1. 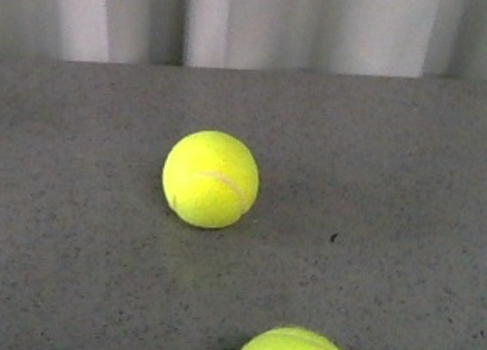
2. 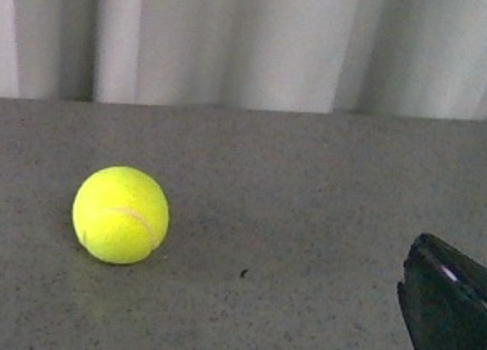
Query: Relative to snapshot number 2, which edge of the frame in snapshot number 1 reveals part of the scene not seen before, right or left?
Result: Left
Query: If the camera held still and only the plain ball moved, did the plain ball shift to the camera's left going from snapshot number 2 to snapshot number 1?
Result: No
